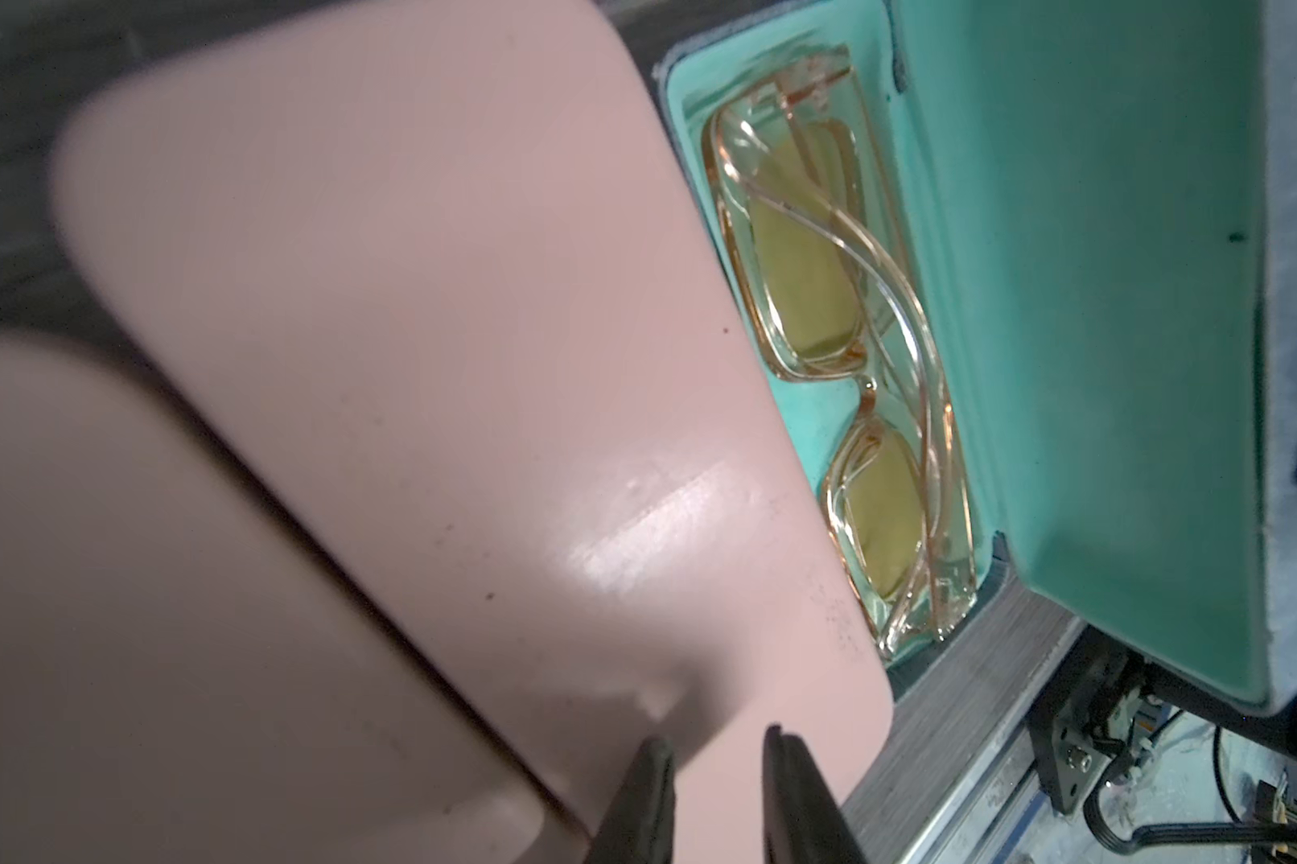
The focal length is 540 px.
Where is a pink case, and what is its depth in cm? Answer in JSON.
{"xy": [379, 219], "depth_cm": 6.0}
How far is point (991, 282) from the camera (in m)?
0.135
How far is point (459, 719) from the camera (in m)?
0.076
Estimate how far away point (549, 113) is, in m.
0.068
